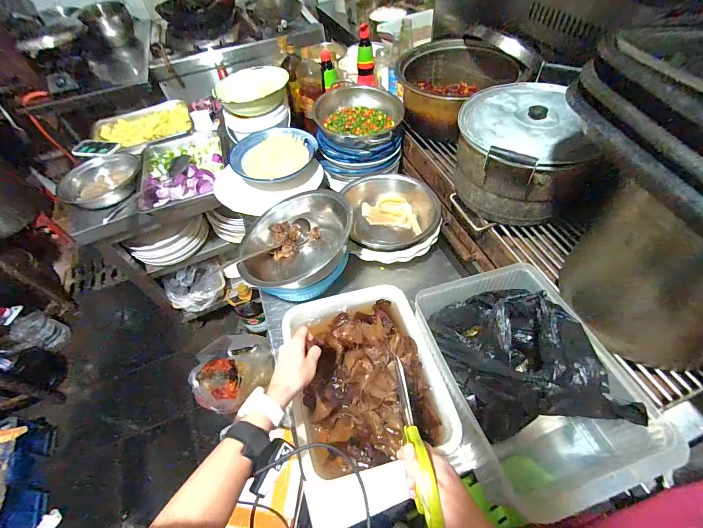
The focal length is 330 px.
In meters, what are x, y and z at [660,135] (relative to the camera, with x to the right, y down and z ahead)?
(0.303, -0.126, 0.325)

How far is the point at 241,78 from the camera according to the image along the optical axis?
3.446 feet

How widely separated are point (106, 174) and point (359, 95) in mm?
909

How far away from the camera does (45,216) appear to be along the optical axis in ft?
7.017

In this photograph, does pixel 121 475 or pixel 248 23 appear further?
pixel 248 23

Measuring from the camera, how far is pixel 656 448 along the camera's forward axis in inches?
21.14

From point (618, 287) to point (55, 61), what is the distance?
2576 mm

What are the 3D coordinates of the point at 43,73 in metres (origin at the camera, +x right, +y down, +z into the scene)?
(-1.582, -0.978, 1.706)

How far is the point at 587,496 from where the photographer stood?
614mm

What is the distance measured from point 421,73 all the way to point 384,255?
649mm

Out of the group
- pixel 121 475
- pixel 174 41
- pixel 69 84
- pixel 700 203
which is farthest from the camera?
pixel 174 41

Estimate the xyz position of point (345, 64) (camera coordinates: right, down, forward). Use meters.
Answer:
(-0.022, -0.808, 1.348)

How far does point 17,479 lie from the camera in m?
1.238

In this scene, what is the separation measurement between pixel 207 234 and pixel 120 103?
4.904ft

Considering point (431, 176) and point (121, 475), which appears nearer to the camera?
point (431, 176)

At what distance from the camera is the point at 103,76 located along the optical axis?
2.025 meters

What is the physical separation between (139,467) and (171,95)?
1.968m

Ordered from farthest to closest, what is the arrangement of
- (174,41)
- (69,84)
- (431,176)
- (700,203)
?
(174,41) → (69,84) → (431,176) → (700,203)

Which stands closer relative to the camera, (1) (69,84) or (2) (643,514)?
(2) (643,514)

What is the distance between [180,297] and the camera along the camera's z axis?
4.764 feet

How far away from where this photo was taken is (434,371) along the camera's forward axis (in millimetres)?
593

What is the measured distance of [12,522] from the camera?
1.199 metres

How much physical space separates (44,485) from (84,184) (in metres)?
1.182
